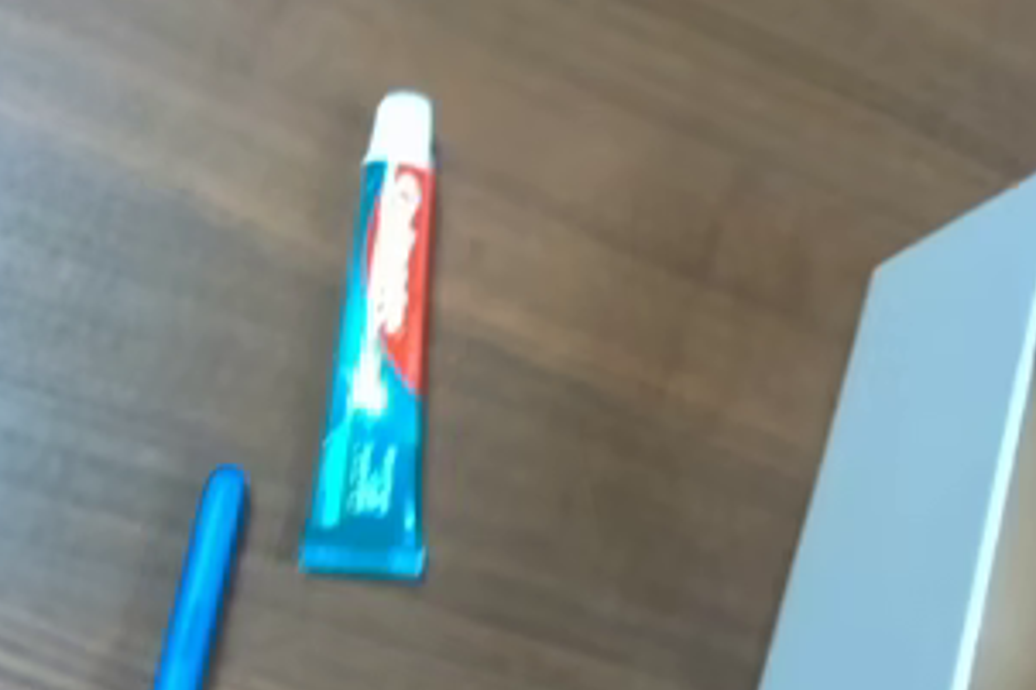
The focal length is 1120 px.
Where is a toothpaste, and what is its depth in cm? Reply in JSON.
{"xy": [361, 540], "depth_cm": 31.3}
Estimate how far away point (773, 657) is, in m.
0.35
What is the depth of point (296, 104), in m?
0.35
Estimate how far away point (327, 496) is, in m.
0.31
